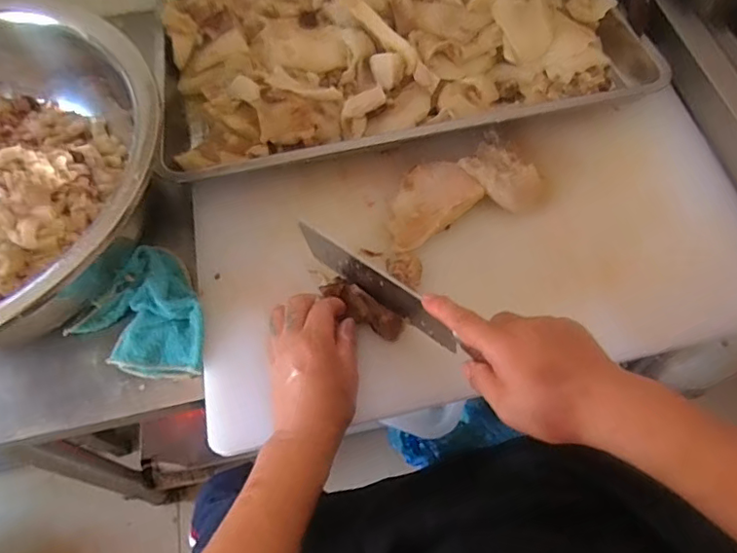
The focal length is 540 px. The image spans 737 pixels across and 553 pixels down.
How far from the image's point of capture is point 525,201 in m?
0.59

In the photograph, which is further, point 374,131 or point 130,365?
point 374,131

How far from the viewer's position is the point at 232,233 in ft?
1.99

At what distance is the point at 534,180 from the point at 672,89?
0.23 metres

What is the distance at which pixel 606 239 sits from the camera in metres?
0.57

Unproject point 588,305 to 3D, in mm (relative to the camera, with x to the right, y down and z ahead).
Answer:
(226, 30, 539)

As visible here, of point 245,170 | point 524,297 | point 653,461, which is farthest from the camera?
point 245,170

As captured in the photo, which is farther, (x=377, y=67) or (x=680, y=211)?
(x=377, y=67)

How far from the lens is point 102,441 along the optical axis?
1.25 meters

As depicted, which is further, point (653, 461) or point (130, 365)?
point (130, 365)

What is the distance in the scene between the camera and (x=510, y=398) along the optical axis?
37.6 centimetres

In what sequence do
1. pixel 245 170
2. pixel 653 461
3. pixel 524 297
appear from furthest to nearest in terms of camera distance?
1. pixel 245 170
2. pixel 524 297
3. pixel 653 461

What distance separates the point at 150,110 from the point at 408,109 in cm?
27.4

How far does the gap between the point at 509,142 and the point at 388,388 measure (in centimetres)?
32.3

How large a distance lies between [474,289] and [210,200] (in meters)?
0.30

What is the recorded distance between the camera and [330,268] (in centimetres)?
58.0

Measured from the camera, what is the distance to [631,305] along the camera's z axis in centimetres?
53.3

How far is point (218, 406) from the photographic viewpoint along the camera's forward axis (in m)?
0.53

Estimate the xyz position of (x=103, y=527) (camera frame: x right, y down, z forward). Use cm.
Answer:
(-56.5, 53.8, 122.0)

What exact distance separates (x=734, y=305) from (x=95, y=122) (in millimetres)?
738

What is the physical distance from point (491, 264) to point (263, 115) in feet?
0.98

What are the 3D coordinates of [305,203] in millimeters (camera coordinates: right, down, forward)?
(-70, -82, 621)

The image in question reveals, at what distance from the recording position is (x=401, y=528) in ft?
1.76
